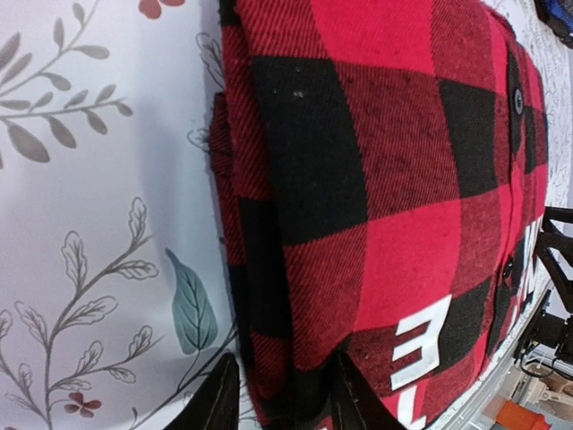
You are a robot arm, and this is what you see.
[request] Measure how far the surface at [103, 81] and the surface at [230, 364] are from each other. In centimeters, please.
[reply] 8.4 centimeters
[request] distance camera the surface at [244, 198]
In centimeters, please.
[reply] 6.7 centimeters
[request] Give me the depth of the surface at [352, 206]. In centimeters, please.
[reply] 6.7 centimeters
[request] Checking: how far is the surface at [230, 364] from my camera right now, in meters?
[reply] 0.082 meters
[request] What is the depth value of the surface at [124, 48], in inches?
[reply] 2.4 inches
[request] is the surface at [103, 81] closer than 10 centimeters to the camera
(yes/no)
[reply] yes
